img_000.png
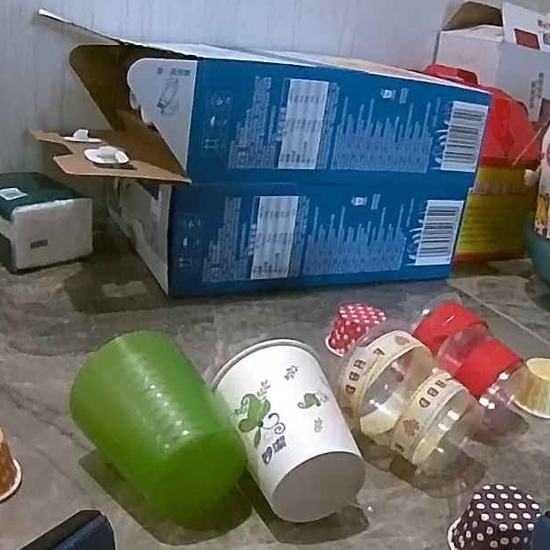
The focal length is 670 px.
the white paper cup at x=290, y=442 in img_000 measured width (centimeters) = 5
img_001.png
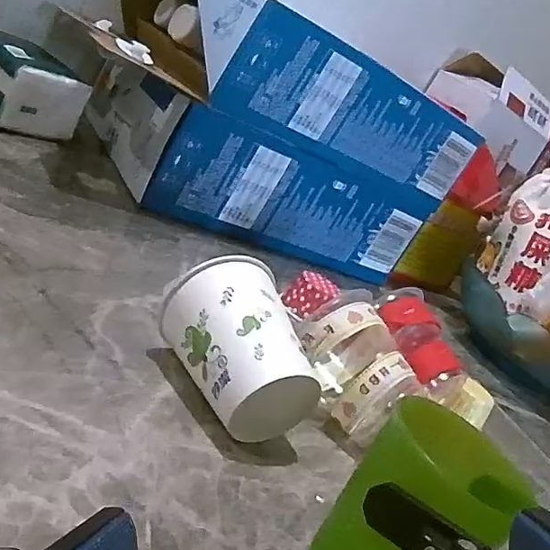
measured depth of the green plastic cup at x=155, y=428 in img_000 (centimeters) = 31
